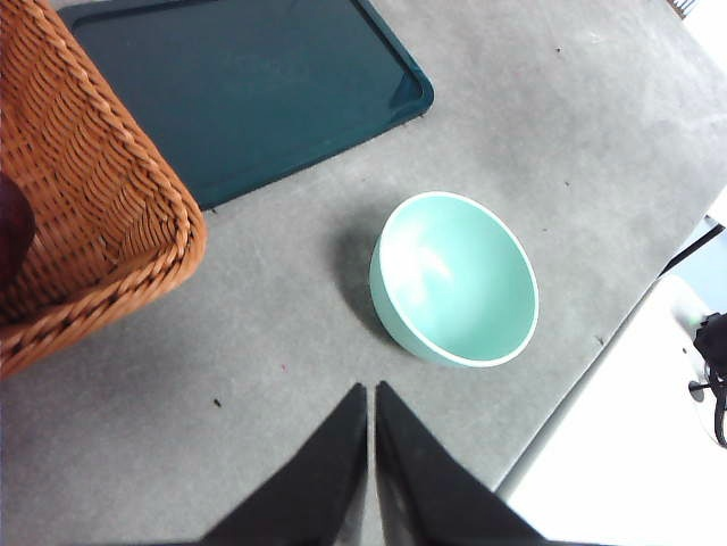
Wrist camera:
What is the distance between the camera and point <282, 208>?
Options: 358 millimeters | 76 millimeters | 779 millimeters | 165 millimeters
358 millimeters
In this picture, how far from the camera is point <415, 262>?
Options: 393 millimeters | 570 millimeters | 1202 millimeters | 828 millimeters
393 millimeters
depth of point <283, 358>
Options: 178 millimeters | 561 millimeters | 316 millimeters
316 millimeters
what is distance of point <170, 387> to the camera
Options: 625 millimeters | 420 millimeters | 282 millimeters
282 millimeters
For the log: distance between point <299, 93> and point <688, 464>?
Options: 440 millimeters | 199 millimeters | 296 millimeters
440 millimeters
